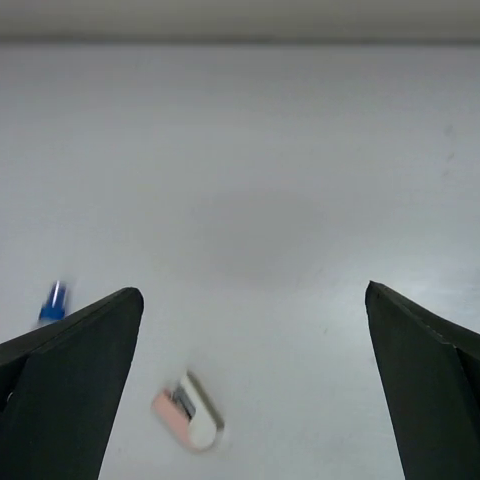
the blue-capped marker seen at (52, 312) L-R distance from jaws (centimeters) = left 21
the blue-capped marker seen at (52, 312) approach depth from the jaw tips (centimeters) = 12
